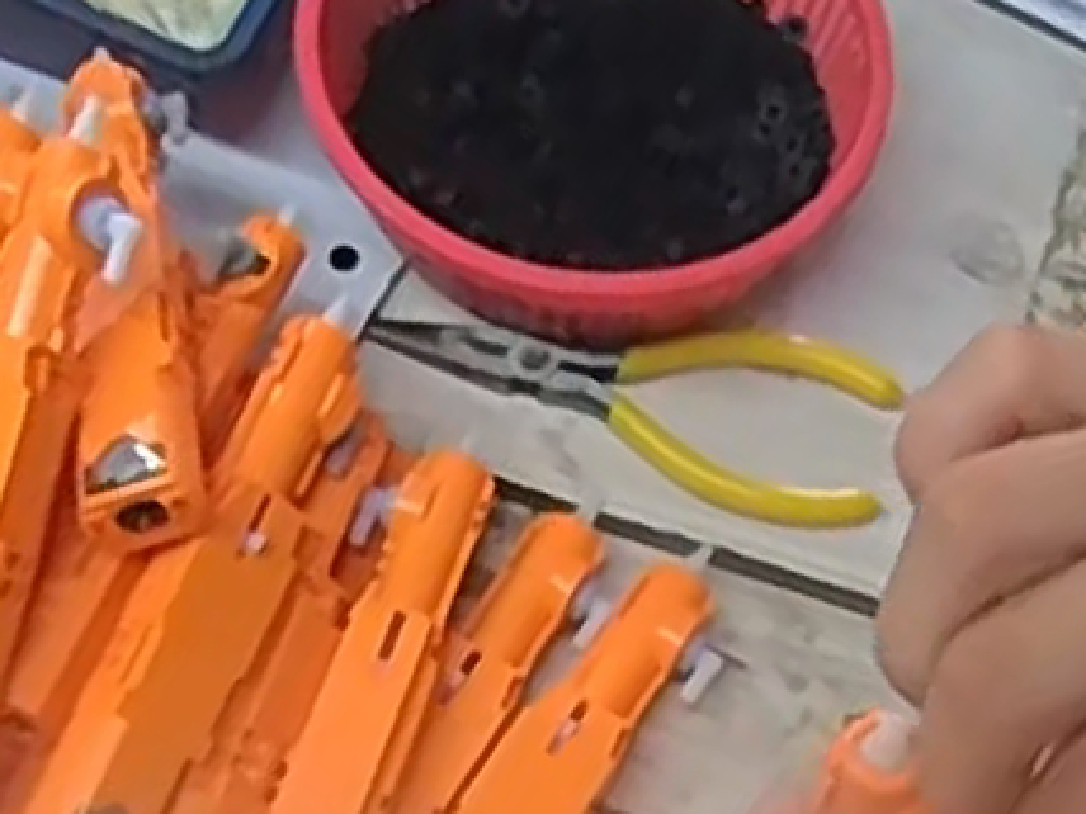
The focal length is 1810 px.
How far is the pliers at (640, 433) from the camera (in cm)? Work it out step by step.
Edge pixels: (370, 328), (880, 515)
Actual size parallel to the image plane ~ 12.8 cm
Apparent size = sqrt((880 - 370)**2 + (515 - 328)**2) = 543 px
Depth = focal length * actual size / apparent size = 1810 * 12.8 / 543 = 42.7 cm
